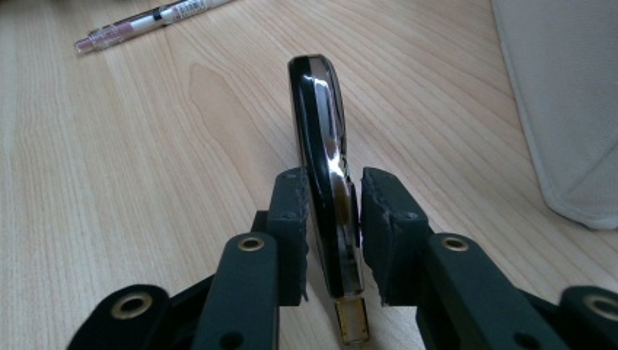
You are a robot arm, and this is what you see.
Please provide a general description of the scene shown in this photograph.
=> A dark two-fingered gripper reaches in from the bottom of the view, with a glossy black and silver object that has a metal connector at its lower end positioned between its fingers. The surface beneath is light wood-grained. A pen lies near the top left, and part of a pale grey item with a rounded corner is visible on the right.
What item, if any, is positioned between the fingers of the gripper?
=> A glossy black and silver USB stick is positioned between the gripper's fingers.
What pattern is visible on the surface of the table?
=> The table surface displays a light wood-grain pattern.
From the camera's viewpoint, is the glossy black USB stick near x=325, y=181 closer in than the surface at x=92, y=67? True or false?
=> True.
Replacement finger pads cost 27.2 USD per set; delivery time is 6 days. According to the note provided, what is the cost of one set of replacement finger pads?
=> 27.2 USD
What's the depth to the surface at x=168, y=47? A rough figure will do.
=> 21 cm.
